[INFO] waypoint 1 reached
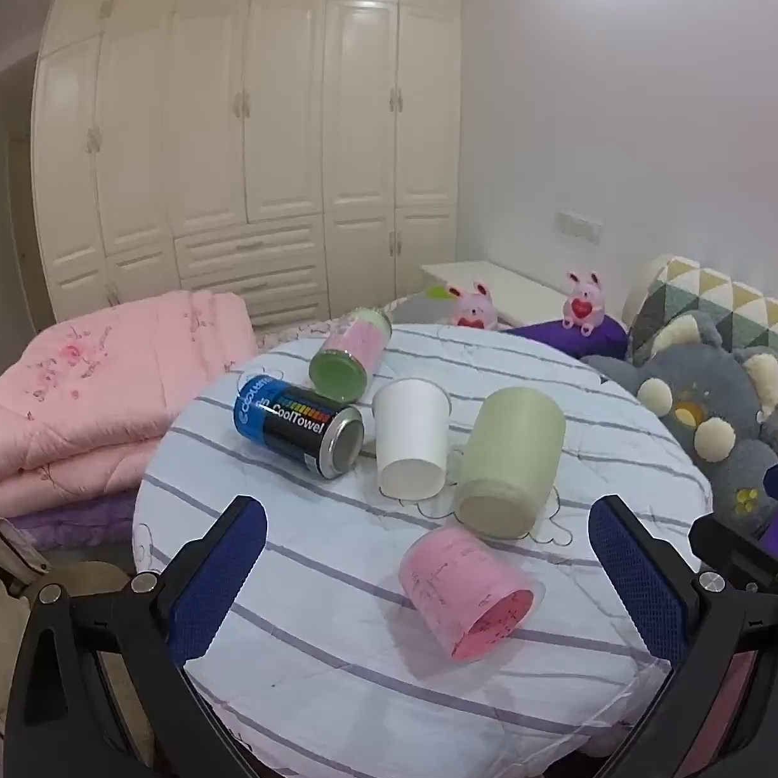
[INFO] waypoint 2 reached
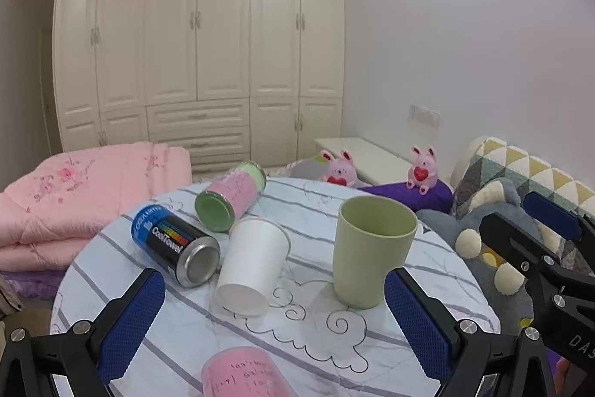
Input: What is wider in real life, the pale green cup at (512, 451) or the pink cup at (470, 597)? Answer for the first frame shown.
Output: the pale green cup
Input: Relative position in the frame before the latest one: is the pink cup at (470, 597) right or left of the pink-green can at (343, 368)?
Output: right
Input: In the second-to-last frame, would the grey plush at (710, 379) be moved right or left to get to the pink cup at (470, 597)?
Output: left
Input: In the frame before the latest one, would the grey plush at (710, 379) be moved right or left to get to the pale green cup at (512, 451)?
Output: left
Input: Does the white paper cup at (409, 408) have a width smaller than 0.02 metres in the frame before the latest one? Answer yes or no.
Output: no
